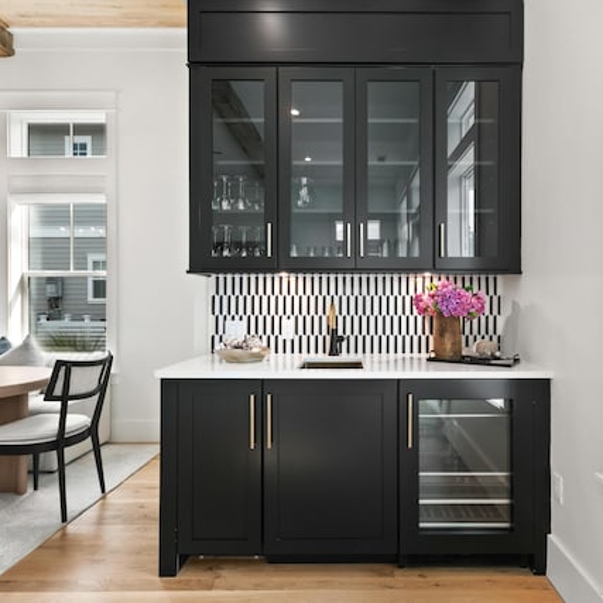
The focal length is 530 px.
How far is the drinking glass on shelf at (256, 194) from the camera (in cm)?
261.5
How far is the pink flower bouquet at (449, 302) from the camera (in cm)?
259.2
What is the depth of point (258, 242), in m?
2.61
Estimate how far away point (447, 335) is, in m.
2.63
